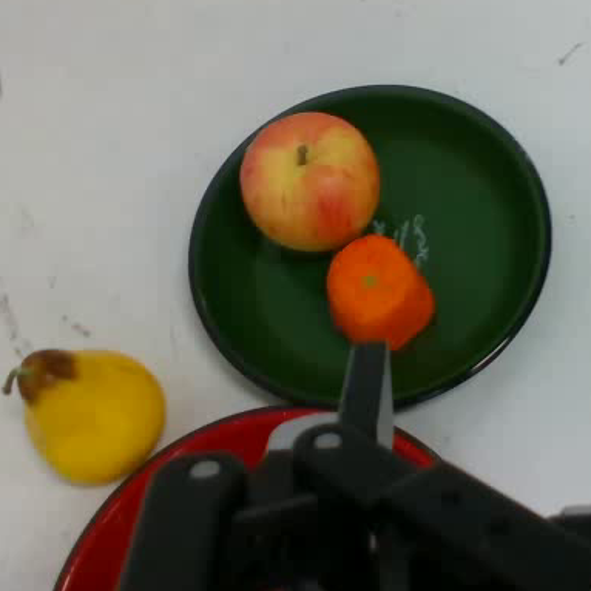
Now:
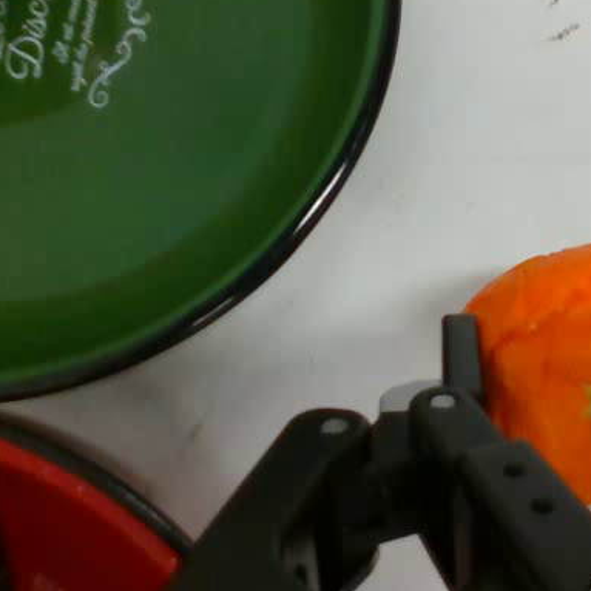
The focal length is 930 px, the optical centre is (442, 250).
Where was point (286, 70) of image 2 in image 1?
[495, 273]
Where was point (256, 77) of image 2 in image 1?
[480, 277]
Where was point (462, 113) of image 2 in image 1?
[579, 297]
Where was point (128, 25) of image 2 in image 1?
[418, 252]
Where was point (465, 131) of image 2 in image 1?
[581, 305]
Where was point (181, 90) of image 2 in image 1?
[444, 281]
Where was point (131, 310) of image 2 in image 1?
[424, 379]
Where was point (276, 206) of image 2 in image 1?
[493, 333]
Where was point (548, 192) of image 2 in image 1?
out of view
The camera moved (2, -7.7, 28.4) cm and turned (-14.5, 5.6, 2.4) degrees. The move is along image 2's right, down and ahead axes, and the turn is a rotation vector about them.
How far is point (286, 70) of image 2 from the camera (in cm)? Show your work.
In image 1: (495, 273)
Lens distortion: small
With the camera's turn undone = (495, 273) rotated by (14.5, -5.6, -2.4) degrees = (400, 33)
Parallax in x = 400 − 286 = 114 px
Pixels from centre = 400 − 442 = -42 px
Depth = (focal length × move right − pixels from centre × move ahead) ÷ parallax = (930 × 2 − (-42) × 28.4) ÷ 114 = (1860 − (-1192.8)) ÷ 114 = 3052.8 ÷ 114 = 26.8 cm
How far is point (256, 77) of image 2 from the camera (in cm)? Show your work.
In image 1: (480, 277)
Lens distortion: small
With the camera's turn undone = (480, 277) rotated by (14.5, -5.6, -2.4) degrees = (384, 38)
Parallax in x = 384 − 256 = 128 px
Pixels from centre = 384 − 442 = -58 px
Depth = (focal length × move right − pixels from centre × move ahead) ÷ parallax = (930 × 2 − (-58) × 28.4) ÷ 128 = (1860 − (-1647.2)) ÷ 128 = 3507.2 ÷ 128 = 27.4 cm
